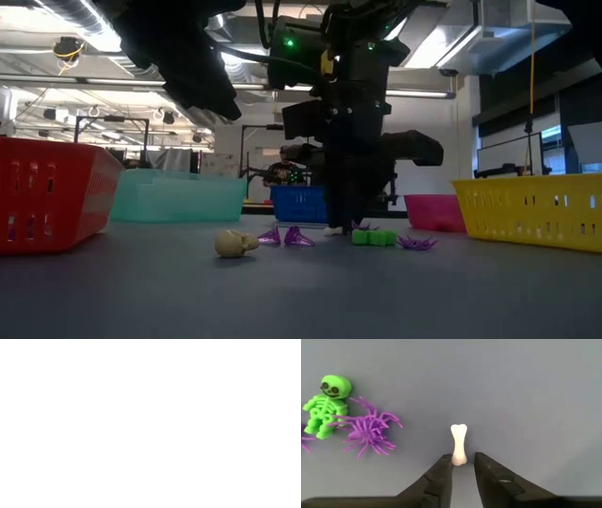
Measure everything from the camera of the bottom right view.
[request] What 3D move, in the hand's own frame, puts the fingertips on the green plastic skeleton seen at (x=325, y=406)?
[reply] 0.071 m left / 0.038 m up / 0.012 m back.
[request] alignment move for the small white plastic bone seen at (x=459, y=444)?
[reply] 0.004 m left / 0.013 m up.
